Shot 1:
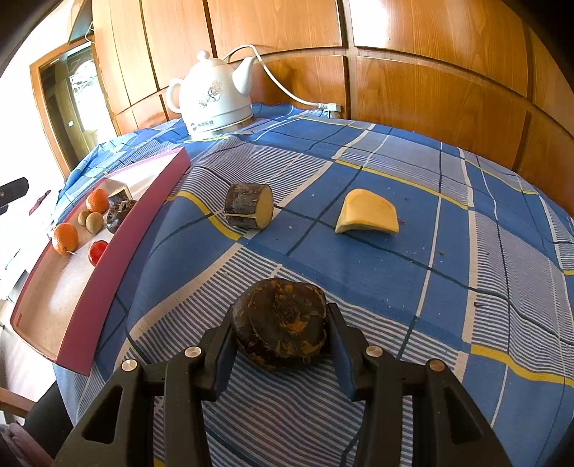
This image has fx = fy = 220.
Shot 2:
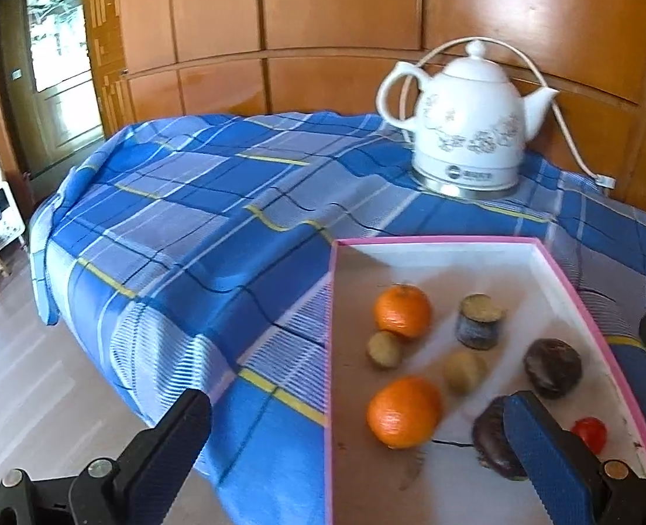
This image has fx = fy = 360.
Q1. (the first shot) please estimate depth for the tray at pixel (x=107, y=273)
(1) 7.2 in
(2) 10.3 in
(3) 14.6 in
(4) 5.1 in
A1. 4

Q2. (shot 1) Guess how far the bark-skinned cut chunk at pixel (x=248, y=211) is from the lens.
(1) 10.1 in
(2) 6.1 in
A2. 2

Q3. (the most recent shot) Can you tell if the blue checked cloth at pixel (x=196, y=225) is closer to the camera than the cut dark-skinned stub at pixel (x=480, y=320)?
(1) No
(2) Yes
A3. 1

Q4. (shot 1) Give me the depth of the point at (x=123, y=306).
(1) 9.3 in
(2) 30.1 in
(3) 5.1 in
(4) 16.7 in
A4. 3

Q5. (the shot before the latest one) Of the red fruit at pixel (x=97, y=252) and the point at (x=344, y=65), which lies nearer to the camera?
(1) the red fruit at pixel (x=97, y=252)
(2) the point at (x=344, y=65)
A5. 1

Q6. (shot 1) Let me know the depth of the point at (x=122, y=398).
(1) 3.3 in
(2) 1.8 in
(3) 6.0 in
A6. 2

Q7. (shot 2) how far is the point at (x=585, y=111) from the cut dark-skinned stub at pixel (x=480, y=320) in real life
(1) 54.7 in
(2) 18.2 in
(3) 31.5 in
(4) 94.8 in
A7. 2

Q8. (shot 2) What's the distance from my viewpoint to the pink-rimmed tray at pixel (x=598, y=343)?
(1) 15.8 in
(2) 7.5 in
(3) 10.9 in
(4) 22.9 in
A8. 2

